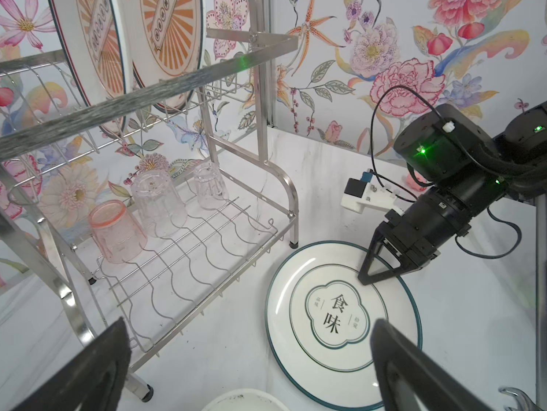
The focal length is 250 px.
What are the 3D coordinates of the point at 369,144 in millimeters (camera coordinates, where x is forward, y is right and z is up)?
(774, 286, 175)

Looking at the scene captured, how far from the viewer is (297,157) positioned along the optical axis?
2.333 ft

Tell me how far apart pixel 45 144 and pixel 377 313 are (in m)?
0.428

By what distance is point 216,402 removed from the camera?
0.786ft

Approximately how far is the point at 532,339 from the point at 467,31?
20.58 inches

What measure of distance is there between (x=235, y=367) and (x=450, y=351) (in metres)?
0.289

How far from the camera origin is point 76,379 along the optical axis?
0.065 meters

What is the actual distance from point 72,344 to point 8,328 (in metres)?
0.127

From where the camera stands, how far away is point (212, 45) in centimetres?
65.1

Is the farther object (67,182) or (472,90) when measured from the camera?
(472,90)

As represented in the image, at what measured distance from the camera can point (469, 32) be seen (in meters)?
0.525

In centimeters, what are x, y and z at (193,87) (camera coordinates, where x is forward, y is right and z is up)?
(19.5, -6.7, 9.1)

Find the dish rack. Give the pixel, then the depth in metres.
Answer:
(294, 206), 0.418 metres

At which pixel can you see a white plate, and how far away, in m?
[340,323], 0.381 m

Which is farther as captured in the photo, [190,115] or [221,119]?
[221,119]

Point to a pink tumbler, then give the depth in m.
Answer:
[117, 231], 0.371 m

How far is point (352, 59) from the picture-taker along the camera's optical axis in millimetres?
674

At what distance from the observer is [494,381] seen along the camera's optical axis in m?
0.340

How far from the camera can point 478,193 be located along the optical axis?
30.0cm

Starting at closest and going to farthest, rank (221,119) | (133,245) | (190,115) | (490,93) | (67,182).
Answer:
(133,245)
(67,182)
(490,93)
(190,115)
(221,119)
